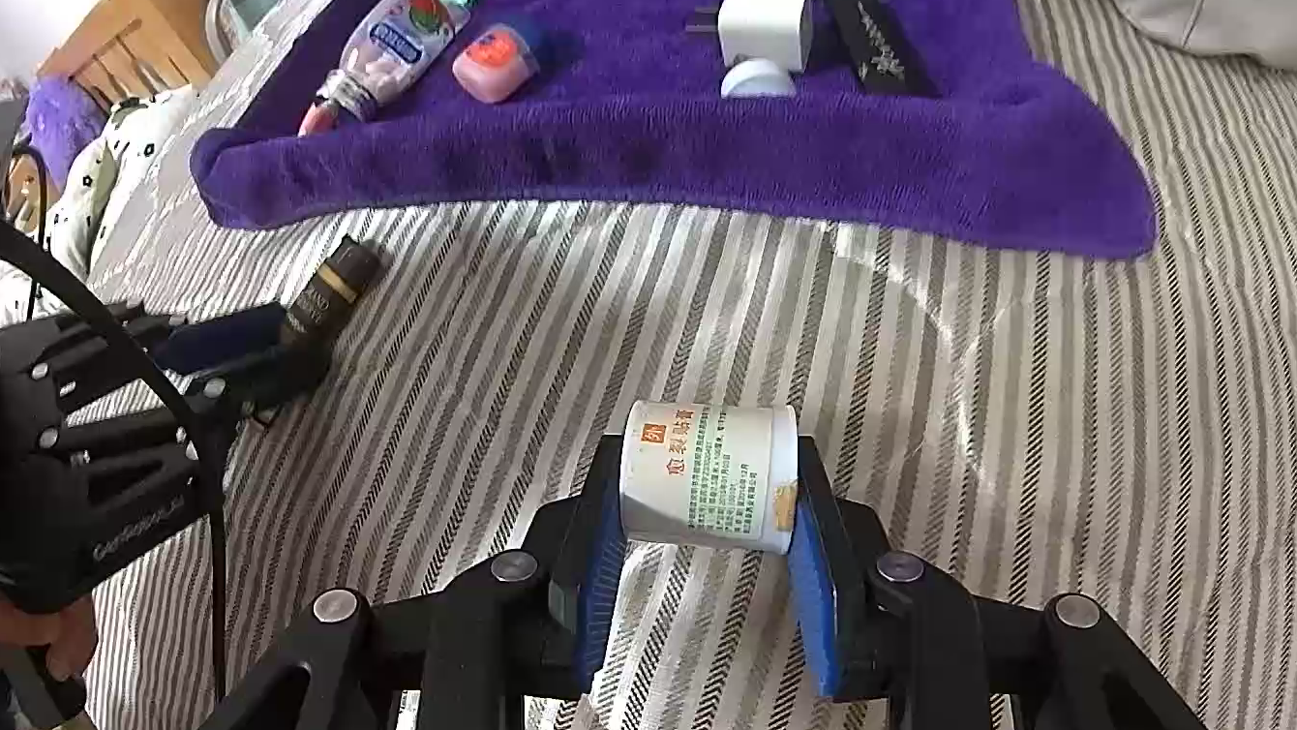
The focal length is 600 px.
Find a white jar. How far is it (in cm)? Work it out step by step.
Pixel: (708, 474)
Opposite edges: (621, 474), (798, 481)
Size in the image = √((798 - 621)² + (481 - 474)²) = 177 px
True size ≈ 3.1 cm
Depth = focal length · true size / size in the image = 600 · 3.1 / 177 = 10.5 cm
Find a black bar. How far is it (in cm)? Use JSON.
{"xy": [878, 45], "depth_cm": 18.6}
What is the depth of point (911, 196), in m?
0.15
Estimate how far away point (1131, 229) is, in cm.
14.5
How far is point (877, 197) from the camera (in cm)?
15.8
